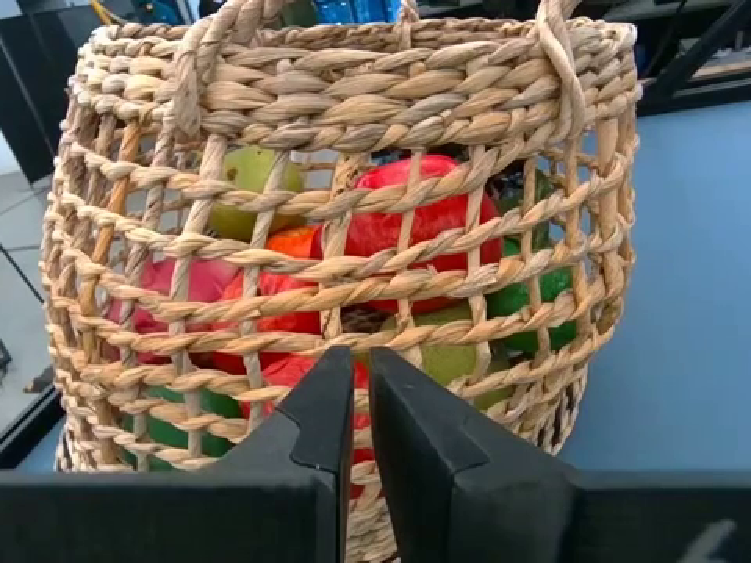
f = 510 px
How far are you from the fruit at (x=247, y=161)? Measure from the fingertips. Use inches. 3.7 in
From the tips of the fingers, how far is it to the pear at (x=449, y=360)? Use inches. 2.8 in
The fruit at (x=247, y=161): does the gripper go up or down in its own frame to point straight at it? up
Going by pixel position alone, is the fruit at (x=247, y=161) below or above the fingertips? above
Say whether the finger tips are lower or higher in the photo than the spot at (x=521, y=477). higher
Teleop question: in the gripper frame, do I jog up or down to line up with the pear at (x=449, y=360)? down
